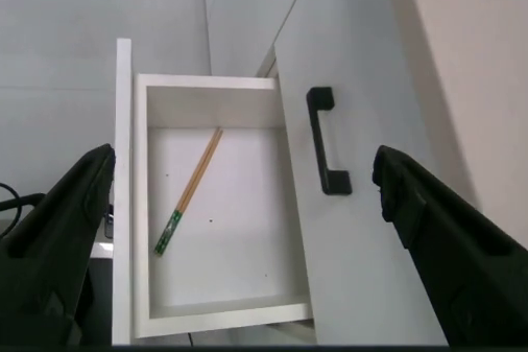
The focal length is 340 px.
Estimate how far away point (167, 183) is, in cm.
56.1
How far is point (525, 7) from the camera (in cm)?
20.0
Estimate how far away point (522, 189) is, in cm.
15.7
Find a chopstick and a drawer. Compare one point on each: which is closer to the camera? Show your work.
Chopstick: at (205, 162), depth: about 57.5 cm
Drawer: at (225, 282), depth: about 52.2 cm
Depths: 52.2 < 57.5
Closer: drawer
